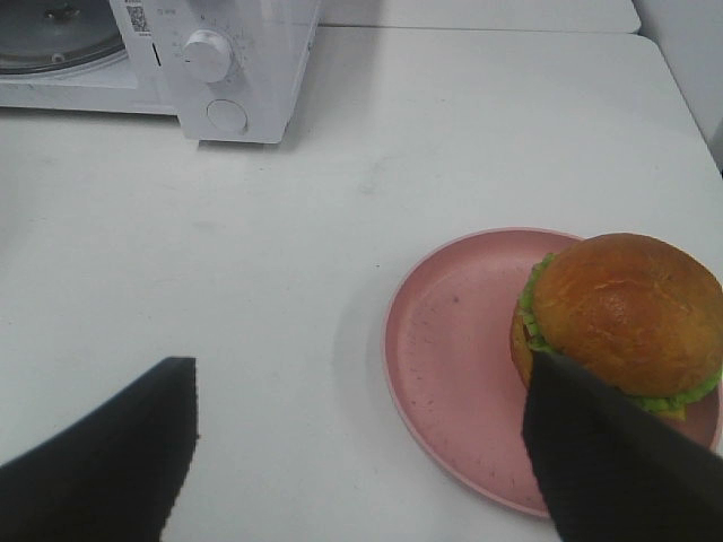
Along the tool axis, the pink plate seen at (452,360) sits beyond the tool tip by 23.6cm.
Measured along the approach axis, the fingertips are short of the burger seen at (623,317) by 16.9cm.
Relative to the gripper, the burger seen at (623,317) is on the right.
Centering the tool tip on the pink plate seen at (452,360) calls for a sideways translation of 6.8cm right.
